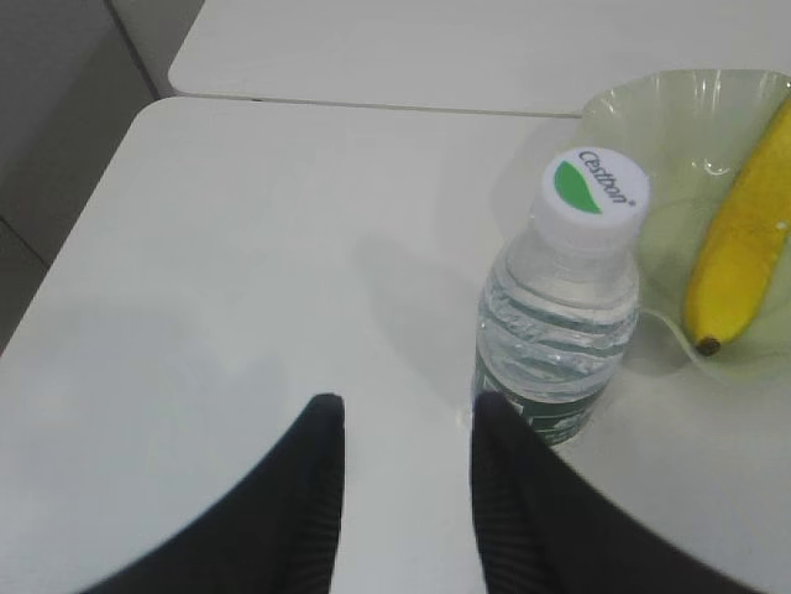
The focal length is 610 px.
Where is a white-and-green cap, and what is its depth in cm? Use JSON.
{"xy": [595, 198], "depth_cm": 17.2}
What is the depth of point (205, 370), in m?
0.348
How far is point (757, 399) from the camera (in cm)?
32.0
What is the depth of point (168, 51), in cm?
122.6
